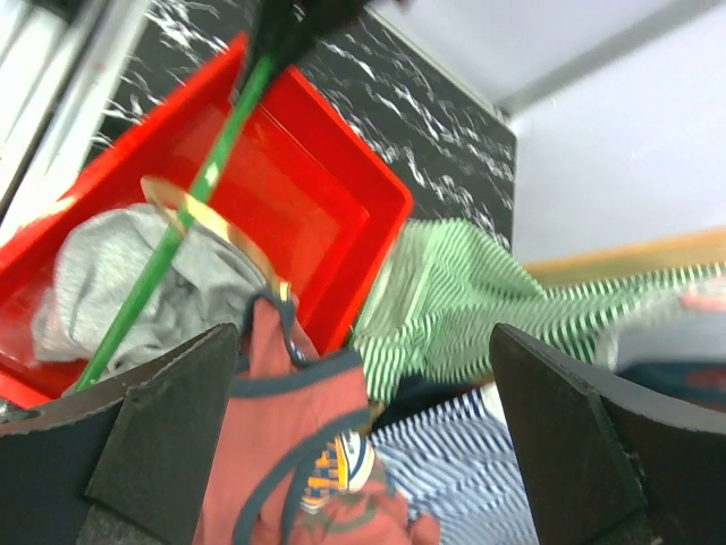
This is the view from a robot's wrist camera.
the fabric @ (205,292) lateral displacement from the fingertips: 14.5 centimetres to the left
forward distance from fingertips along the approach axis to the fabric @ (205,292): 16.9 centimetres
